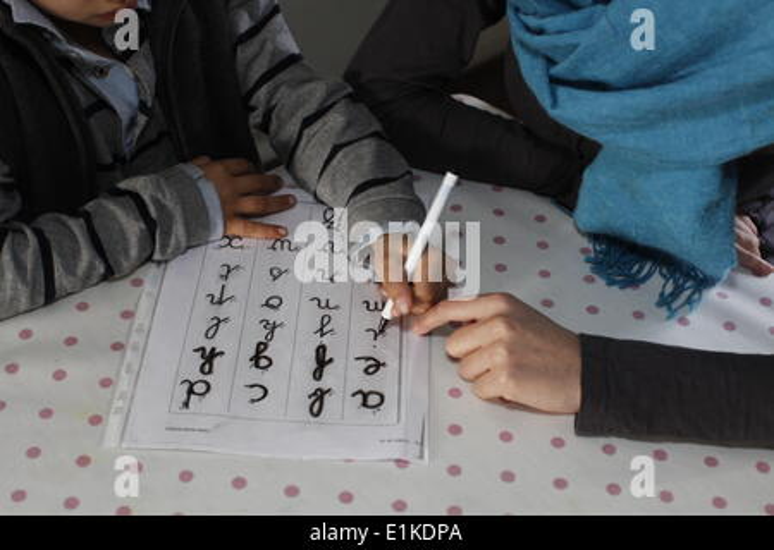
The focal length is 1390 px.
At its longest, the white pen @ column 422, row 239 measures roughly 5.2 in.
Side to side, the width of the worksheet paper @ column 274, row 360 is about 8.2 in.
The image puts the white pen @ column 422, row 239 at a depth of 41.6 in.
